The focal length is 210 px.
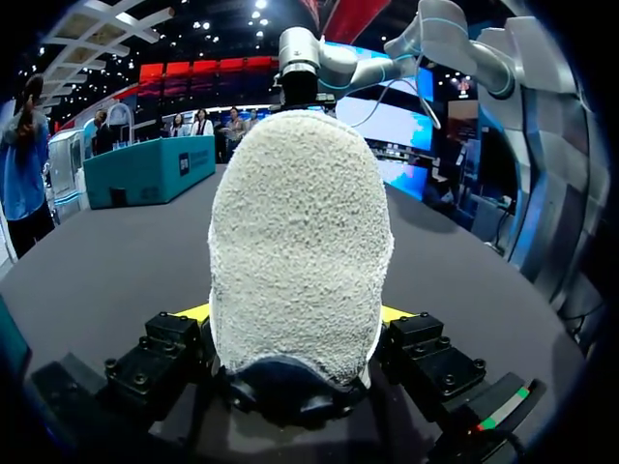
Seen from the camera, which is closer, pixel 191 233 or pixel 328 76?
pixel 191 233

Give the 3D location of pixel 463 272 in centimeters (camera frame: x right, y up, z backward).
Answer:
(20.1, -5.1, -19.4)

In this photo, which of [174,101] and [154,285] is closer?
[154,285]

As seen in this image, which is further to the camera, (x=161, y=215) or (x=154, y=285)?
(x=161, y=215)

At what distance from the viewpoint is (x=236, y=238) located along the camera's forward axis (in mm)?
61

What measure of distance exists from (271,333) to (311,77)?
39.1 cm

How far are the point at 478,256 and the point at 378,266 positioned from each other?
294 mm

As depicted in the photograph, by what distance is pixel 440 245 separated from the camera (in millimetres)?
258

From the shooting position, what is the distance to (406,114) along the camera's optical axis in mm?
2167

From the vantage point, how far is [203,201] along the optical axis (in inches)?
15.02

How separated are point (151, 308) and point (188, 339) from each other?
111 mm

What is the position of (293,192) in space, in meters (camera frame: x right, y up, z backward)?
(-0.003, 0.011, -0.058)

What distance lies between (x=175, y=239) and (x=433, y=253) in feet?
1.139

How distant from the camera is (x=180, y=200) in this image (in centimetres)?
38.5

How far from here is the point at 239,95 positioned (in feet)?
13.117

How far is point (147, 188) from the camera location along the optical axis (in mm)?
339

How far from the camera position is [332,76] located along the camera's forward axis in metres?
0.416

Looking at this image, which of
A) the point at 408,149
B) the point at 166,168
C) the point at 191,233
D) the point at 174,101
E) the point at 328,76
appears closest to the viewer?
the point at 191,233

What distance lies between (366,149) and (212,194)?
0.432 m

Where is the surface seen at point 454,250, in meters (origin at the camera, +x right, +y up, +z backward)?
(0.225, -0.029, -0.243)

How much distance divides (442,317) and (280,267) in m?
0.162

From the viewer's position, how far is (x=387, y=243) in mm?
64

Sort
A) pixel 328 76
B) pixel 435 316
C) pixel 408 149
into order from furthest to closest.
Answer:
pixel 408 149, pixel 328 76, pixel 435 316
